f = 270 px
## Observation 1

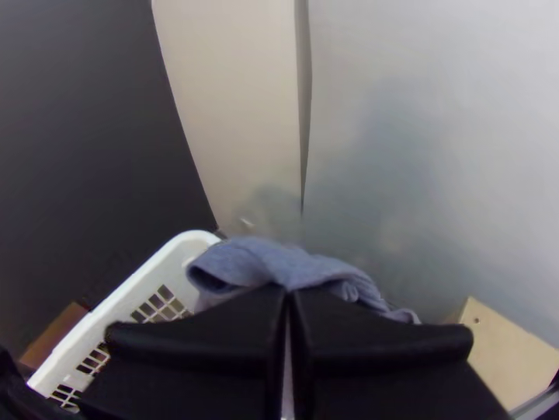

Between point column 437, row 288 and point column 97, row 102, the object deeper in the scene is point column 97, row 102.
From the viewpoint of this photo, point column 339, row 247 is 649 mm away.
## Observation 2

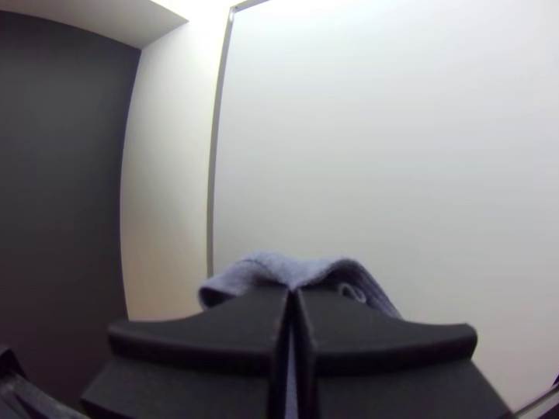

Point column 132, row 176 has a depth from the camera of 959 mm.
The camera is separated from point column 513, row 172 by 348 mm.
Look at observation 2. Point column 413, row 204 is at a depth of 456 mm.
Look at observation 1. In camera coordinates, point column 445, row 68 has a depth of 256 mm.
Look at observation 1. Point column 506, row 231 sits 304 mm from the camera.
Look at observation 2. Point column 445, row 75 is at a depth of 412 mm.
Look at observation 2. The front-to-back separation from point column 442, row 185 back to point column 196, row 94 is 340 mm.
